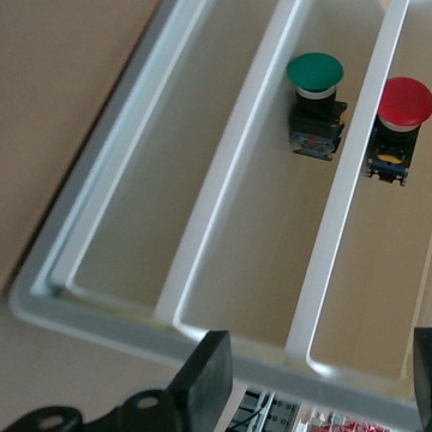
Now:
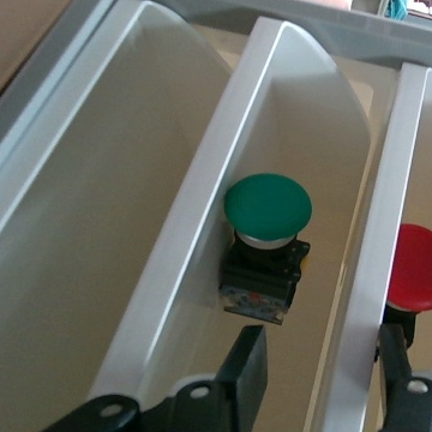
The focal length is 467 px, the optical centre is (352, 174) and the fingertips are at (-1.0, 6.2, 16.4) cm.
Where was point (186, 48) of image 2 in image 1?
out of view
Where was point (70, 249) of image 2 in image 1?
[195, 109]
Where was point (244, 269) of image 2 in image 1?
[302, 117]
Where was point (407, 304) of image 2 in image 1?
[401, 122]
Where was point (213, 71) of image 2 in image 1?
out of view
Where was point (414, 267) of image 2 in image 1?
[405, 102]
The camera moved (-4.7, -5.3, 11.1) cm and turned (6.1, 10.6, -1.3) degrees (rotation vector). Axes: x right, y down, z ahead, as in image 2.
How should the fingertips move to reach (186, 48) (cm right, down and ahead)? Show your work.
Same point in image 1: out of view, so can't triangulate
Depth ~ 23.0 cm
Right of the camera = (x - centre x) * depth / focal length = (186 - 352) * 23.0 / 467 = -8.2 cm
Down from the camera = (y - centre y) * depth / focal length = (48 - 174) * 23.0 / 467 = -6.2 cm
Offset = (right, down, depth) - fingertips = (-8.2, -6.2, 23.0) - (-1.0, 6.2, 16.4) = (-7.2, -12.4, 6.6) cm
If I closed now, would that point be between the fingertips? no
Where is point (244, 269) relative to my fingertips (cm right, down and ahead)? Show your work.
Same point in image 1: (302, 117)
Lens distortion: small
Without the rotation = (302, 117) rotated by (-6.1, -10.6, 1.3) degrees = (213, 164)
Disparity in y = 164 - 269 = -105 px
Pixels from centre = 164 - 174 = -10 px
Depth = (focal length * move down - pixels from centre * move ahead) / disparity = (467 * (-5.3) - (-10) * 11.1) / (-105) = (-2475.1 - (-111)) / (-105) = -2364.1 / (-105) = 22.5 cm
Right of the camera = (x - centre x) * depth / focal length = (244 - 352) * 22.5 / 467 = -5.2 cm
Down from the camera = (y - centre y) * depth / focal length = (269 - 174) * 22.5 / 467 = 4.6 cm
Offset = (right, down, depth) - fingertips = (-5.2, 4.6, 22.5) - (-1.0, 6.2, 16.4) = (-4.2, -1.6, 6.1) cm
If I closed now, would that point be between the fingertips? no
